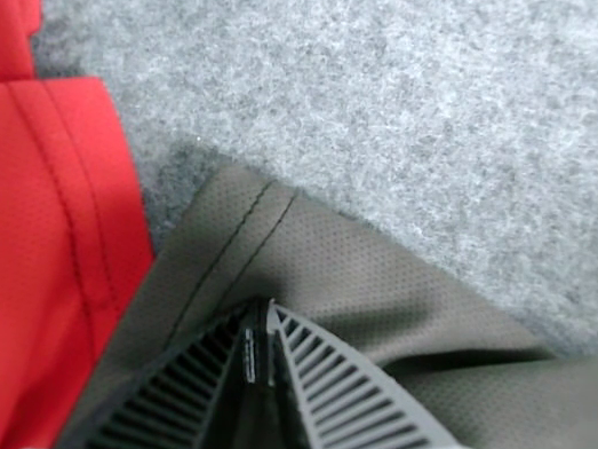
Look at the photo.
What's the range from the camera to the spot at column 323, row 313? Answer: 0.133 metres
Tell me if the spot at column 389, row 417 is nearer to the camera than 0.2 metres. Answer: Yes
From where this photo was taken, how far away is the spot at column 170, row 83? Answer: 0.143 metres
